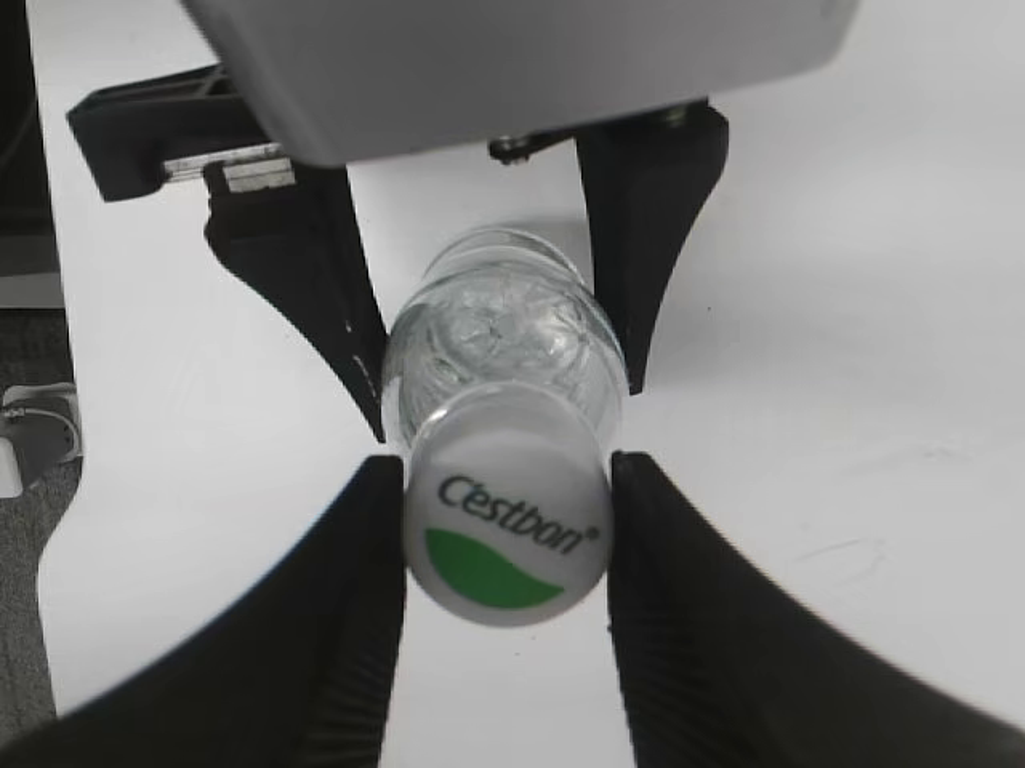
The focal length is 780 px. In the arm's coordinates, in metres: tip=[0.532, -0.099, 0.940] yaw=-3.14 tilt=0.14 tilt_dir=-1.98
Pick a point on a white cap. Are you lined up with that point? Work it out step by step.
White cap: at (505, 530)
Where the gripper would land: (508, 519)
Gap right in the picture ≈ -0.001 m
Gap up in the picture ≈ 0.005 m
Picture right, in the arm's axes = (cos(yaw), sin(yaw)) = (cos(-3.14), sin(-3.14)) = (-1.000, -0.002)
Picture up, in the arm's axes = (-sin(yaw), cos(yaw)) = (0.002, -1.000)
Move = gap right × picture right + gap up × picture up = -0.001 × (-1.000, -0.002) + 0.005 × (0.002, -1.000) = (0.001, -0.005) m
Target = tip + move = (0.532, -0.099) + (0.001, -0.005) = (0.533, -0.104) m
Length of the move = √(0.001² + (-0.005)²) = 0.005 m
Lined up (within 0.02 m)? 0.005 < 0.02, so yes
